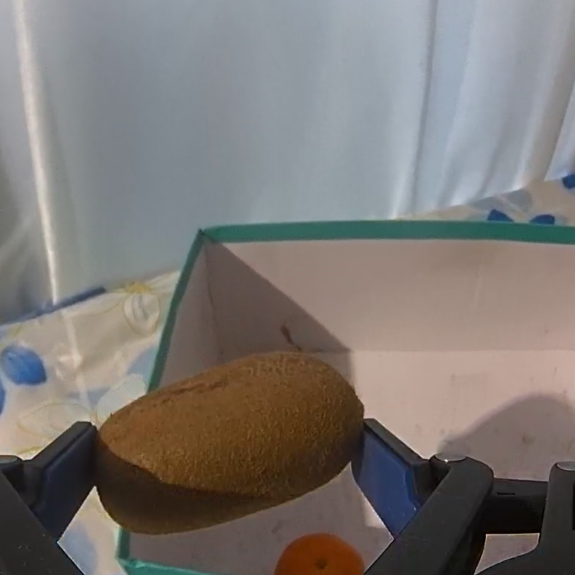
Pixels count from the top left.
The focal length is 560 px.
<question>Find a small orange fruit. Give the pixel, then the depth in mm.</question>
<answer>(319, 557), 243 mm</answer>
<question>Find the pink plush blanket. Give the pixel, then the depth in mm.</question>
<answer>I can't answer that: there isn't a pink plush blanket in the photo.</answer>
<question>Give the pixel coordinates of a brown fuzzy kiwi.</question>
<answer>(230, 445)</answer>
<question>Let me know the depth of the teal box at (446, 233). Tell me briefly.</question>
<answer>Depth: 310 mm.</answer>
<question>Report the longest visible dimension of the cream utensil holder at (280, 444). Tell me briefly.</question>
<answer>I can't see the cream utensil holder here.</answer>
